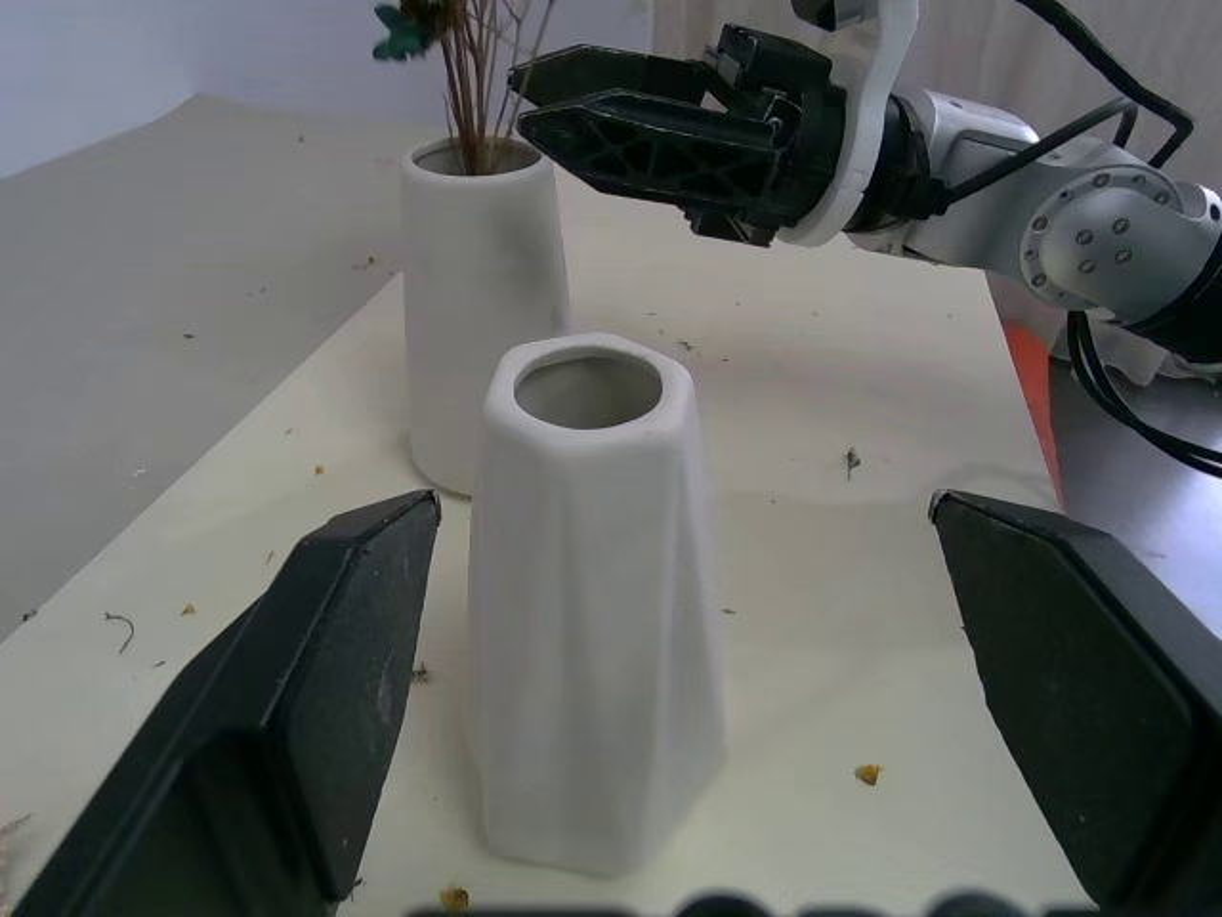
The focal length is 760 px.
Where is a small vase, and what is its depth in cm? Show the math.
Pixel: (485, 285)
Edge pixels: (406, 318), (566, 313)
Size in the image = sqrt((566 - 406)^2 + (318 - 313)^2) = 160 px
Real size ≈ 6.2 cm
Depth = focal length * real size / size in the image = 760 * 6.2 / 160 = 29.4 cm
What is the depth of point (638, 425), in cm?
14.1
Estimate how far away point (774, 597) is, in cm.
28.8
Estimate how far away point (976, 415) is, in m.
0.389
